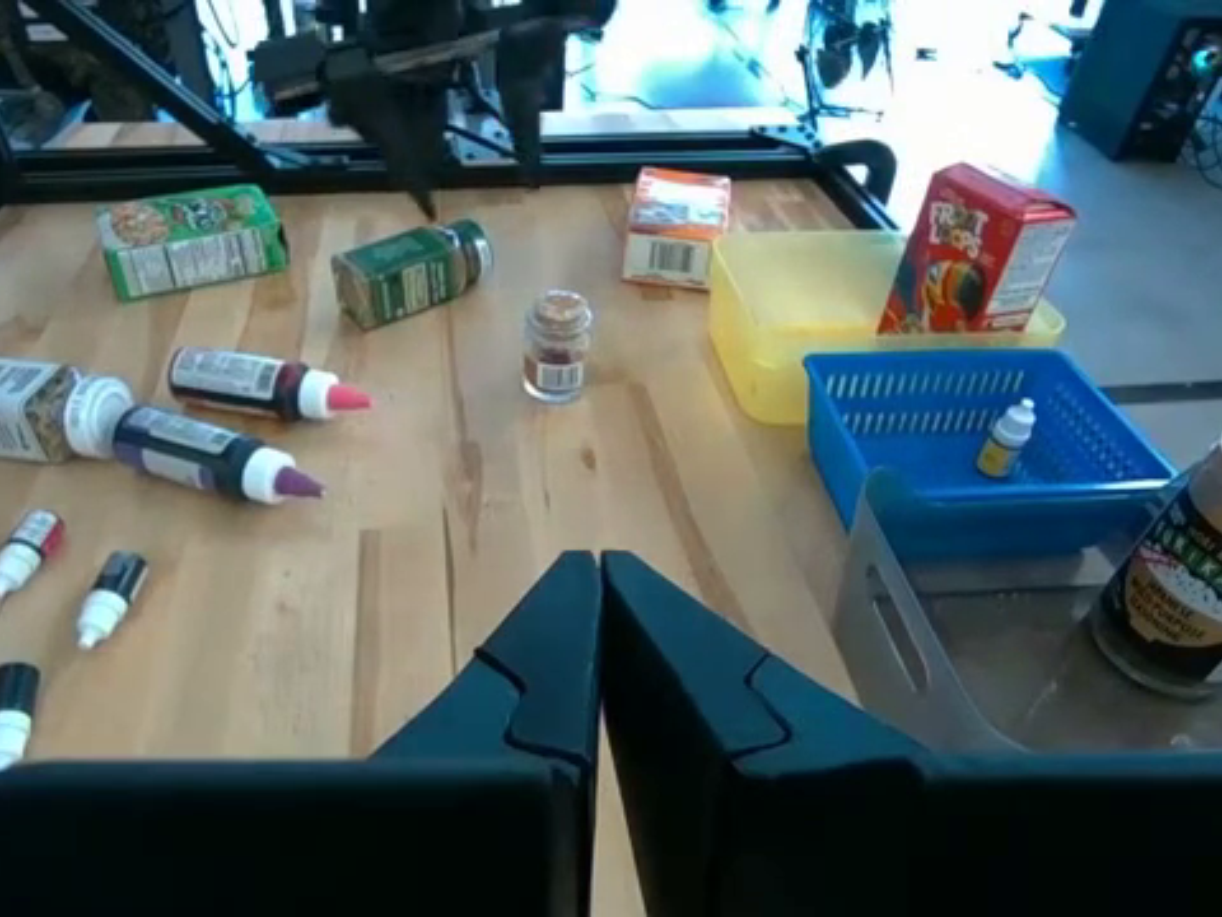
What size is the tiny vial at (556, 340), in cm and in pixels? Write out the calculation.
Actual span ~ 6.6 cm
Edges: (553, 401), (560, 292)
Span in pixels = sqrt((560 - 553)**2 + (401 - 292)**2) = 109 px
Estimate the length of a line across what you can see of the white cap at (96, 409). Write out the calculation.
Actual span ~ 4.2 cm
Edges: (79, 451), (110, 378)
Span in pixels = sqrt((110 - 79)**2 + (451 - 378)**2) = 79 px
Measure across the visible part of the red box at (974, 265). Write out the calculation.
Actual span ~ 7.7 cm
Edges: (911, 242), (1039, 290)
Span in pixels = sqrt((1039 - 911)**2 + (290 - 242)**2) = 137 px
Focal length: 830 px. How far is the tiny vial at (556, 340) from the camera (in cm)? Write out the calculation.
Depth = focal length * actual span / span in pixels = 830 * 6.6 / 109 = 50.3 cm
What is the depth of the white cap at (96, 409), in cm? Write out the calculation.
Depth = focal length * actual span / span in pixels = 830 * 4.2 / 79 = 44.1 cm
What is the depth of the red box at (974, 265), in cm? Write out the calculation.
Depth = focal length * actual span / span in pixels = 830 * 7.7 / 137 = 46.6 cm
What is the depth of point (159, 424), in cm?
43.4
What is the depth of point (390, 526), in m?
0.431
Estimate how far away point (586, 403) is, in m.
0.510
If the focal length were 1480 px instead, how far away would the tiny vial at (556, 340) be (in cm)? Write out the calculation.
Depth = focal length * actual span / span in pixels = 1480 * 6.6 / 109 = 89.6 cm
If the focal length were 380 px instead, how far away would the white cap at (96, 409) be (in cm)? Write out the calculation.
Depth = focal length * actual span / span in pixels = 380 * 4.2 / 79 = 20.2 cm
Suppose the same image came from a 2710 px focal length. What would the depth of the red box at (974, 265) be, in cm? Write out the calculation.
Depth = focal length * actual span / span in pixels = 2710 * 7.7 / 137 = 152.3 cm
